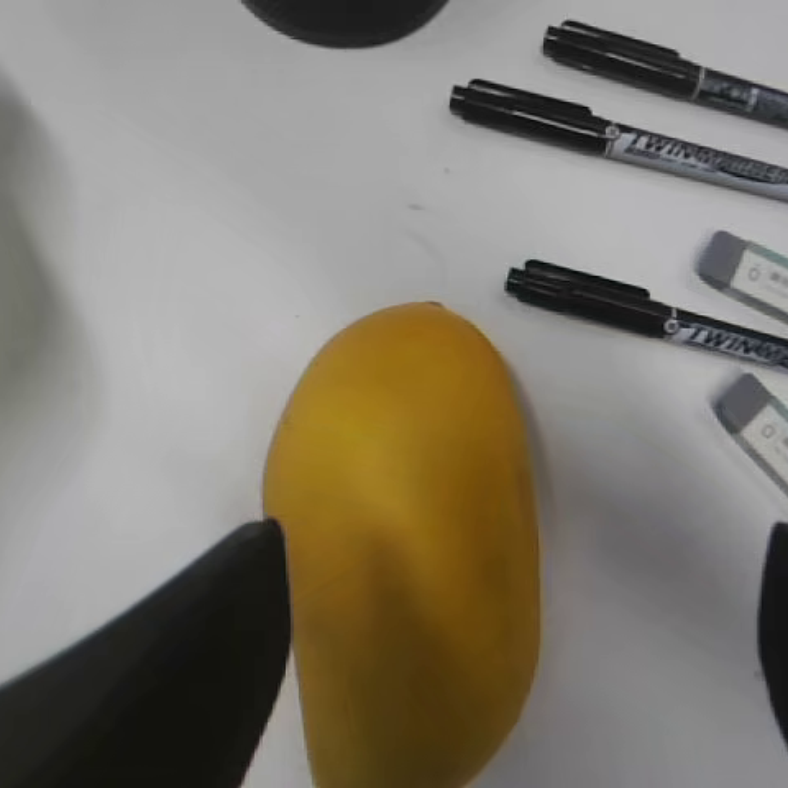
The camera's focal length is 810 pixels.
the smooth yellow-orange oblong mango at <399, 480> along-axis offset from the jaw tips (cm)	4.6
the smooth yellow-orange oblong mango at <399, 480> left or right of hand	left
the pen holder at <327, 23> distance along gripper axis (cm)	15.0
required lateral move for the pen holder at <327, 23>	left
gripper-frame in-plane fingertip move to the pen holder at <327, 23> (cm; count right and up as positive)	-5.4, 8.0
